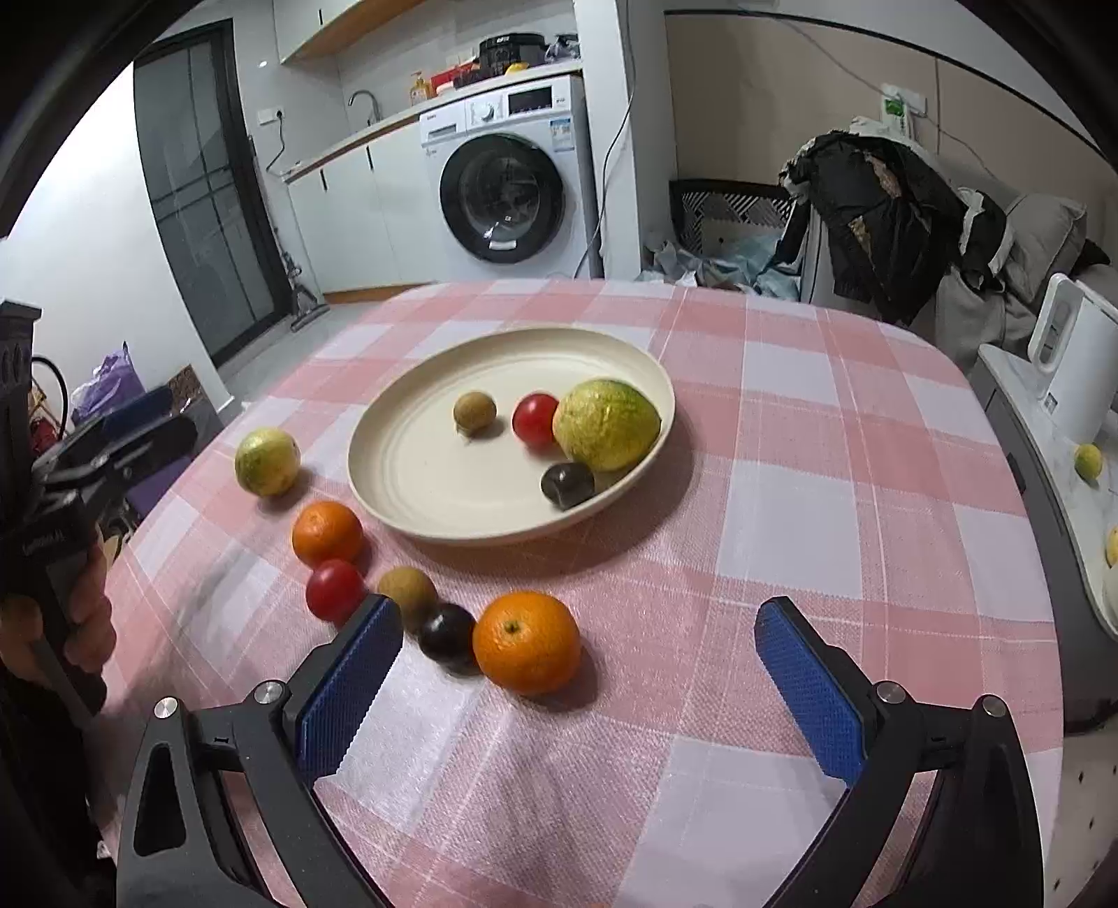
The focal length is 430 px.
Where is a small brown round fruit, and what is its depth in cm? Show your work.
Pixel: (475, 411)
Edges: (455, 421), (494, 401)
Size in pixels = sqrt((494 - 455)**2 + (421 - 401)**2) = 44 px
Real size ~ 2.8 cm
Distance from the camera = focal length * real size / size in pixels = 430 * 2.8 / 44 = 27.4 cm
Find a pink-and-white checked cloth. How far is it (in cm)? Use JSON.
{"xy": [832, 468], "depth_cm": 22.4}
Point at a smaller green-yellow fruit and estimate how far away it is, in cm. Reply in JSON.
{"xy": [265, 464], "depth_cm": 22.9}
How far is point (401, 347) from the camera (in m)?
0.391
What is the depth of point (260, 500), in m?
0.253
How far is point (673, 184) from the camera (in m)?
1.407
